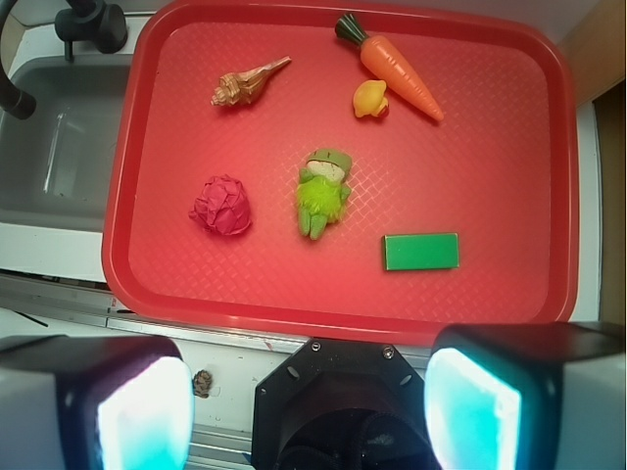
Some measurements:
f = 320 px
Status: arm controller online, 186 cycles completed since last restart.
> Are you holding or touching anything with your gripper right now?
No, the gripper is open and isn't holding or touching any of the objects.
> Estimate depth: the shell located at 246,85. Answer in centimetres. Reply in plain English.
Seen from the camera, the shell located at 246,85 lies at a depth of 29.2cm.
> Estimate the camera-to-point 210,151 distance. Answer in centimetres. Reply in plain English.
The z-distance from the camera to point 210,151 is 30.2cm.
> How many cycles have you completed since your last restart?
186 cycles
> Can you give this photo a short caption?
A handful of small toys and trinkets spread out on a tray beside a sink.
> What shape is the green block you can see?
A rectangular box shape
